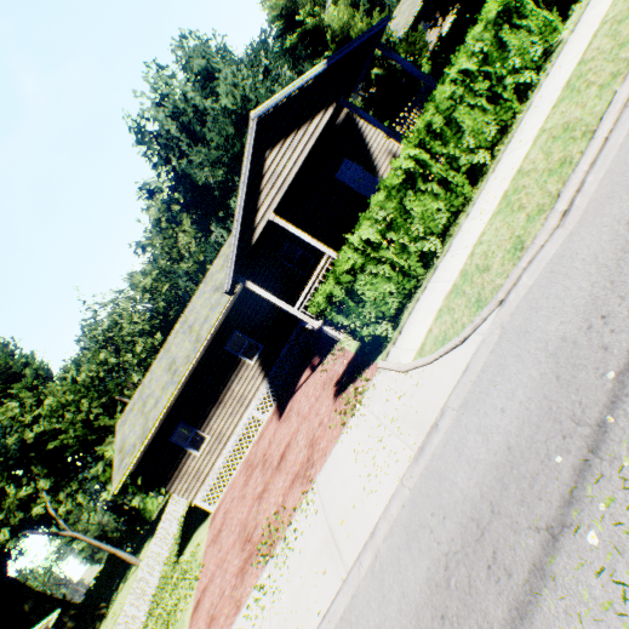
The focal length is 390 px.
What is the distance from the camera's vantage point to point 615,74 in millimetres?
6741

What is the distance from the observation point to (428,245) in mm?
9675

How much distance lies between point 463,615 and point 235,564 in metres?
9.27

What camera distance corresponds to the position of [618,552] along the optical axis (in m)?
3.07

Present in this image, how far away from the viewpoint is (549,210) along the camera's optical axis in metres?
6.30

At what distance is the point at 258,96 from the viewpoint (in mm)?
46359

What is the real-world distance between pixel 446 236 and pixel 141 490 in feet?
130

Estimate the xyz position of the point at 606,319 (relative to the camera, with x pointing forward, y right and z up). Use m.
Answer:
(4.32, 3.12, -0.05)

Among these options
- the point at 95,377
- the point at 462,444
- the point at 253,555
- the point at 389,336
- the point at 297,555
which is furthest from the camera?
the point at 95,377

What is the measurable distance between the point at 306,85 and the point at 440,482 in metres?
13.7

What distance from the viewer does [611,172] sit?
5630mm

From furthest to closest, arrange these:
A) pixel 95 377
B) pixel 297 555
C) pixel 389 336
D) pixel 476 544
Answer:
1. pixel 95 377
2. pixel 389 336
3. pixel 297 555
4. pixel 476 544

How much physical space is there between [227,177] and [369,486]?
48610mm

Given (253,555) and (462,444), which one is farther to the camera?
(253,555)

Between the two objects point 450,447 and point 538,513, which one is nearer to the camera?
point 538,513

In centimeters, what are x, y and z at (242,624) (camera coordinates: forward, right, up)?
(847, -158, -674)

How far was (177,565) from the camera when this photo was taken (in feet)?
64.1

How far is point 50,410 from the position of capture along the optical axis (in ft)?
121

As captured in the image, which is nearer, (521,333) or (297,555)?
(521,333)

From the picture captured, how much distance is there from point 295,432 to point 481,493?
917 cm

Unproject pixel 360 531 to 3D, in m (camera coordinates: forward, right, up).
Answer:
(6.32, 0.72, -3.47)

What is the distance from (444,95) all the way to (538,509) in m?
9.60

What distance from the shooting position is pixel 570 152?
6.69 meters
